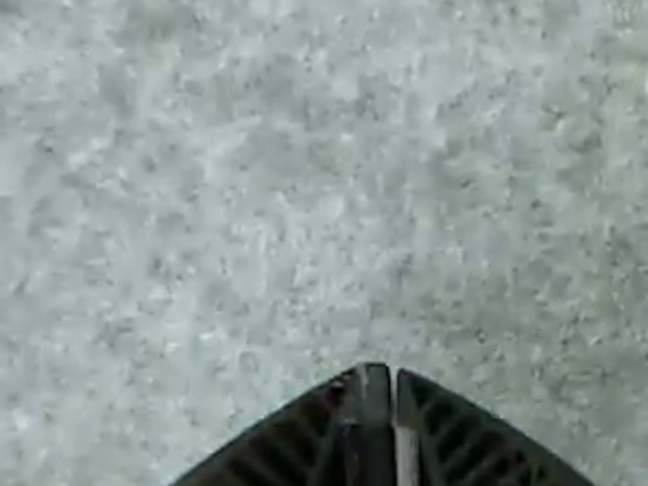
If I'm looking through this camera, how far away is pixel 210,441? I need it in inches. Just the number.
6.5
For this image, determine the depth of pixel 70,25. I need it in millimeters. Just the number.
160
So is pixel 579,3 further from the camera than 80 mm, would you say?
yes
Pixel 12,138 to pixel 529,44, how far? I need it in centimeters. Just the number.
8.3
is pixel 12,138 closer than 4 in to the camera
no
